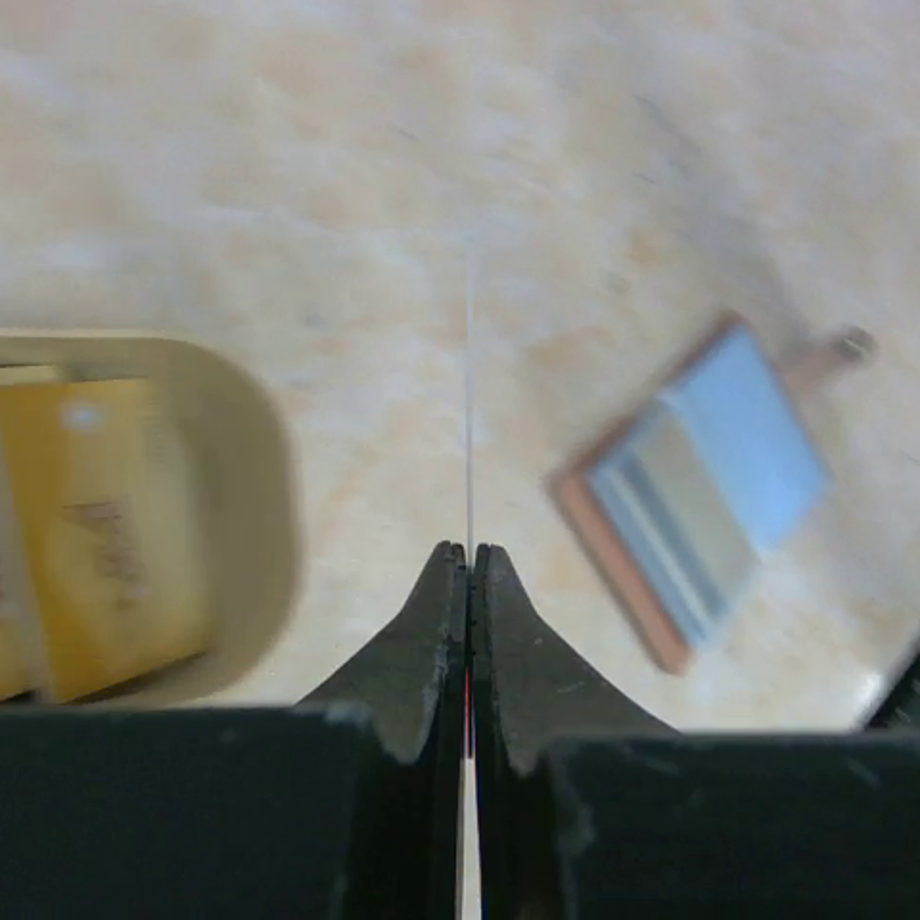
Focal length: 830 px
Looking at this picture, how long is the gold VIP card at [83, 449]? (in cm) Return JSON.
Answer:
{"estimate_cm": 8.5}
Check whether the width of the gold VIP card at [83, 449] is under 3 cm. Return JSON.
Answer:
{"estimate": false}
